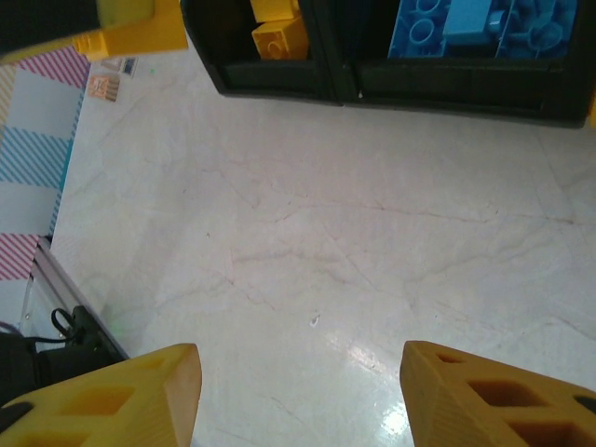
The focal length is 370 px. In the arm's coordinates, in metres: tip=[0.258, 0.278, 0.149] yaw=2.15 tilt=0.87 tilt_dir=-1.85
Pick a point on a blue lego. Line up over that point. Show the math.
Blue lego: pixel (433, 28)
Spot straight below the gripper: (451, 317)
Error right in the picture ≈ 0.010 m (measured in the arm's xy plane; from this camera angle, the point appears left of the landing spot)
Error up in the picture ≈ 0.151 m
Picture right, in the arm's axes = (cos(yaw), sin(yaw)) = (cos(2.15), sin(2.15)) = (-0.547, 0.837)
Picture up, in the arm's axes = (-sin(yaw), cos(yaw)) = (-0.837, -0.547)
Move = error right · picture right + error up · picture up = 0.010 · (-0.547, 0.837) + 0.151 · (-0.837, -0.547) = (-0.132, -0.074) m
New position = tip + move = (0.258, 0.278) + (-0.132, -0.074) = (0.126, 0.204) m
Distance to move = √((-0.132)² + (-0.074)²) = 0.151 m
Lined up to begin with (within 0.02 m)? 0.151 ≥ 0.02, so no
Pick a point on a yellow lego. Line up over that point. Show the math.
Yellow lego: pixel (282, 39)
Spot straight below the gripper: (451, 317)
Error right in the picture ≈ -0.095 m
Error up in the picture ≈ 0.194 m
Picture right, in the arm's axes = (cos(yaw), sin(yaw)) = (cos(2.15), sin(2.15)) = (-0.547, 0.837)
Picture up, in the arm's axes = (-sin(yaw), cos(yaw)) = (-0.837, -0.547)
Move = error right · picture right + error up · picture up = -0.095 · (-0.547, 0.837) + 0.194 · (-0.837, -0.547) = (-0.110, -0.186) m
New position = tip + move = (0.258, 0.278) + (-0.110, -0.186) = (0.148, 0.092) m
Distance to move = √((-0.110)² + (-0.186)²) = 0.216 m
Lined up to begin with (within 0.02 m)? 0.216 ≥ 0.02, so no
